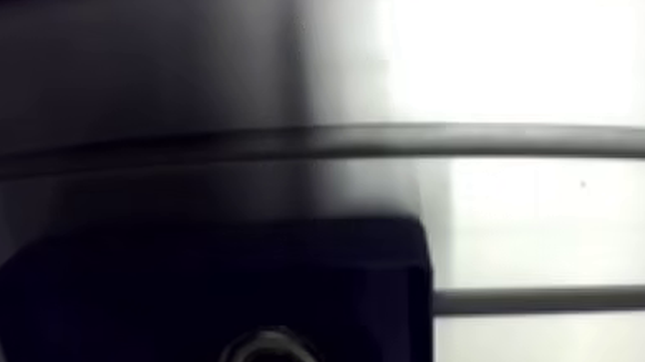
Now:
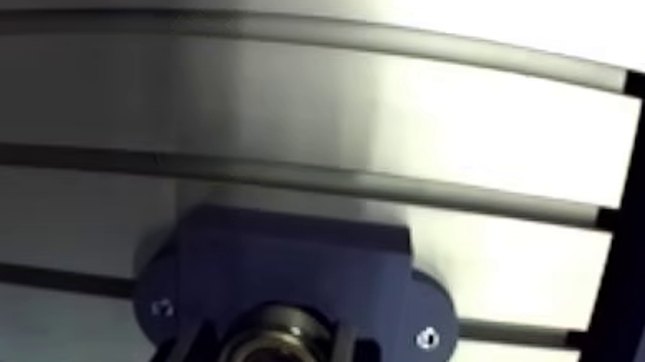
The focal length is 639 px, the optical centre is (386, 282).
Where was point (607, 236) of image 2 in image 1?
out of view
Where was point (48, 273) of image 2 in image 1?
out of view
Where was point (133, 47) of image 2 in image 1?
out of view
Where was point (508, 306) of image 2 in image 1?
out of view
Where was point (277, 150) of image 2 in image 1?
out of view
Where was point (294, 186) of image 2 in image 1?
out of view
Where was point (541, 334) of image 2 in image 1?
out of view
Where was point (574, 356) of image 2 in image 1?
out of view
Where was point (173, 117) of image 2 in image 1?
out of view
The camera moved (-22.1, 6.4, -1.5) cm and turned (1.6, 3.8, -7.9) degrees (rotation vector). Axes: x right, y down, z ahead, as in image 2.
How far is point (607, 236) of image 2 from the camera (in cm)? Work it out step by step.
Same point in image 1: out of view, so can't triangulate
Depth ≈ 22.2 cm
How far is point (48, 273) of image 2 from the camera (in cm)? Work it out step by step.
Same point in image 1: out of view, so can't triangulate
Depth ≈ 23.2 cm
